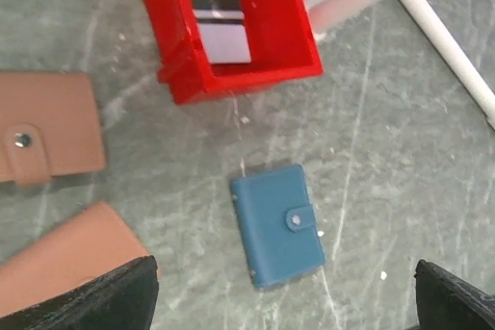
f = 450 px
(1) Measure the sideways offset of the blue card holder seen at (x=271, y=198) from the jaws. (in centimetres) Count right as positive.
Solution: -2.5
